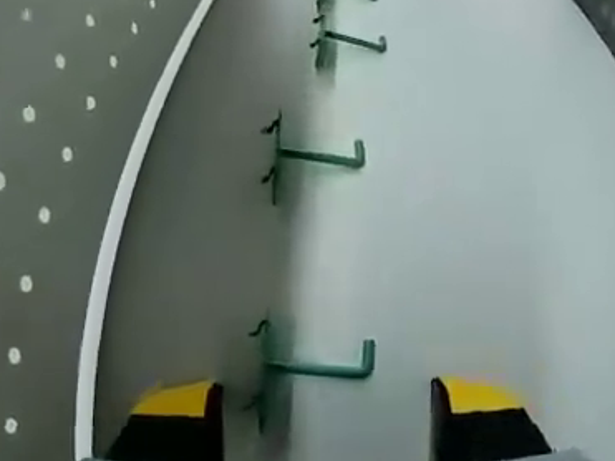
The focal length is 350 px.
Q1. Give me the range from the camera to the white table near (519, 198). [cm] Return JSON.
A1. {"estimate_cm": 14.9}

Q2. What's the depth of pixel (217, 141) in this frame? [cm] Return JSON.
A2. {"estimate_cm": 16.9}

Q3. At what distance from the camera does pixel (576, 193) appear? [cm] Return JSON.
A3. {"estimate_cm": 14.8}

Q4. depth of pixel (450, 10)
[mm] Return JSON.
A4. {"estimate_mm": 209}

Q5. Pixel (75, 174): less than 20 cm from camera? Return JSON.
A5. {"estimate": true}

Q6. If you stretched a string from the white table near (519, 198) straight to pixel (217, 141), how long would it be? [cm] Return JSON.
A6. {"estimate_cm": 15.3}

